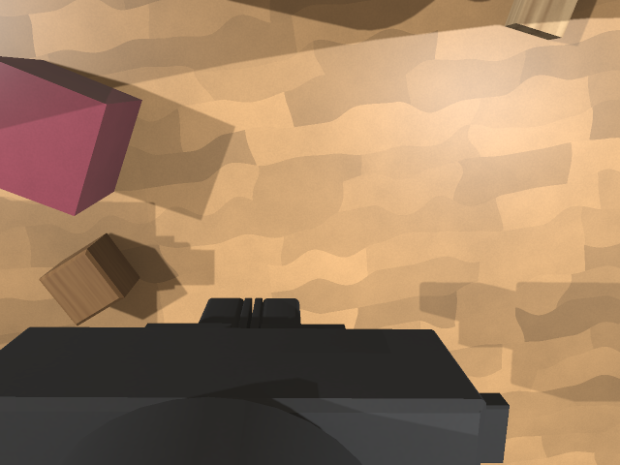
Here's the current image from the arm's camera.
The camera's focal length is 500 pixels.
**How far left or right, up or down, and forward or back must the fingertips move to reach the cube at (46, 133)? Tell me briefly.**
The move is 8.0 cm to the left, 5.9 cm up and 4.0 cm forward.

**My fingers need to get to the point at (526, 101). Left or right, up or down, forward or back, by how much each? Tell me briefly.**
Move 12.2 cm to the right, 7.3 cm up and 8.4 cm forward.

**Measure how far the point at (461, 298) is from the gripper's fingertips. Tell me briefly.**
Distance is 14.0 cm.

